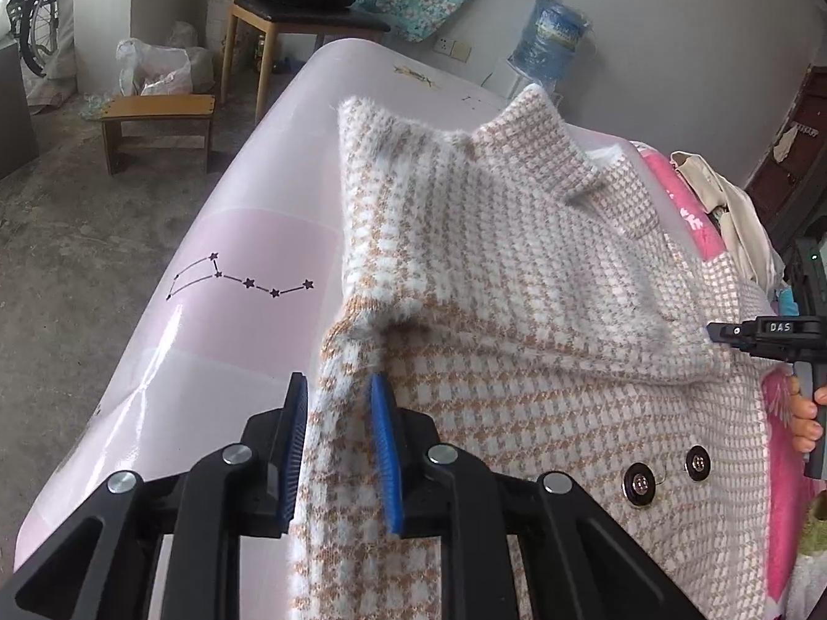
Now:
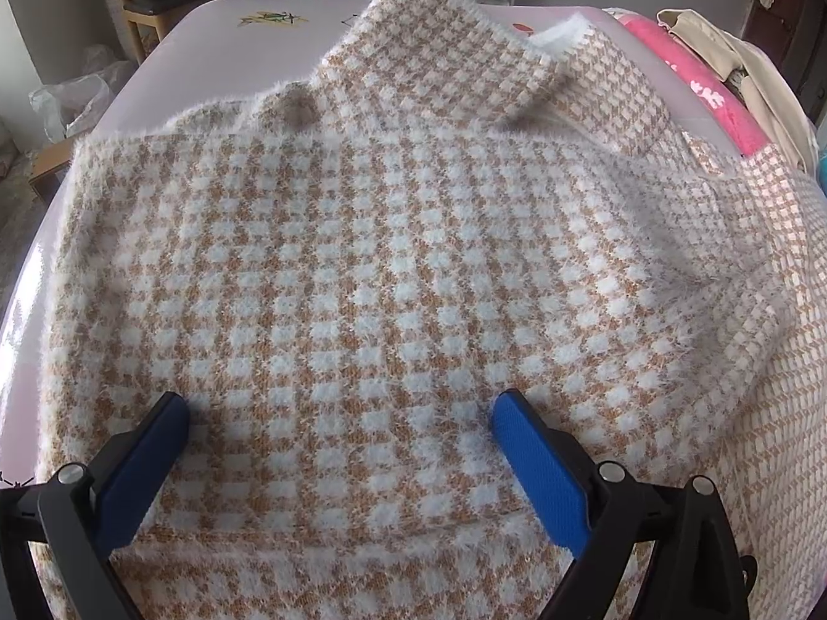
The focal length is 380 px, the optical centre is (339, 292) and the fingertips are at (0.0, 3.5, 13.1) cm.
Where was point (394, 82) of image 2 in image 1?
[518, 156]
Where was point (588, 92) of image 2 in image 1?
[612, 195]
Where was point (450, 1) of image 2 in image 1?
[553, 118]
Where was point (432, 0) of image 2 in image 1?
[544, 114]
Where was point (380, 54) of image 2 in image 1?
[514, 137]
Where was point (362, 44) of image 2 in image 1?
[507, 127]
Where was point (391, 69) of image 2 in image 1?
[518, 147]
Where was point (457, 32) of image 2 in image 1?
[552, 138]
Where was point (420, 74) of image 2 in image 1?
[531, 156]
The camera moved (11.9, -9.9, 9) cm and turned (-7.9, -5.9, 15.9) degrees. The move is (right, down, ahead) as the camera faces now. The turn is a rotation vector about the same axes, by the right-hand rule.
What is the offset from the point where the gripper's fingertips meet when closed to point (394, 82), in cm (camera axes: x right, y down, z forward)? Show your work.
In image 1: (518, 156)
Lens distortion: too large to triangulate
Depth by eye ~ 17.7 cm
Right of the camera ~ 2.9 cm
Down from the camera ~ -11.1 cm
From the fingertips = (right, down, depth) - fingertips = (2.9, -11.1, 17.7) - (0.0, 3.5, 13.1) = (2.9, -14.6, 4.6) cm
Is that point where the fingertips would close? no
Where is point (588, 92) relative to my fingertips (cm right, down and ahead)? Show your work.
In image 1: (612, 195)
Lens distortion: too large to triangulate
Depth by eye ~ 18.5 cm
Right of the camera ~ 16.4 cm
Down from the camera ~ -13.3 cm
From the fingertips = (right, down, depth) - fingertips = (16.4, -13.3, 18.5) - (0.0, 3.5, 13.1) = (16.4, -16.8, 5.4) cm
Is that point where the fingertips would close? no
